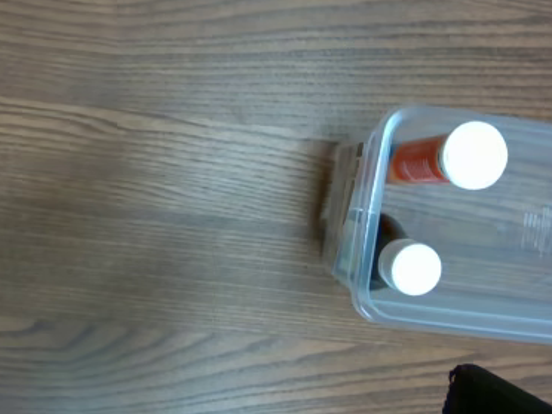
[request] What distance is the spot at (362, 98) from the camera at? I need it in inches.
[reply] roughly 15.4in
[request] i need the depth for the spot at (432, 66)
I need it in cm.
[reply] roughly 40.4cm
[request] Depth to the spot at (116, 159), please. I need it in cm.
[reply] roughly 34.8cm
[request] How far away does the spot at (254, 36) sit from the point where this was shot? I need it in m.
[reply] roughly 0.368m
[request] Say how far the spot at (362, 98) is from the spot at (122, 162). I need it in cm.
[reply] roughly 19.3cm
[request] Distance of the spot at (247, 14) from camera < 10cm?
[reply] no
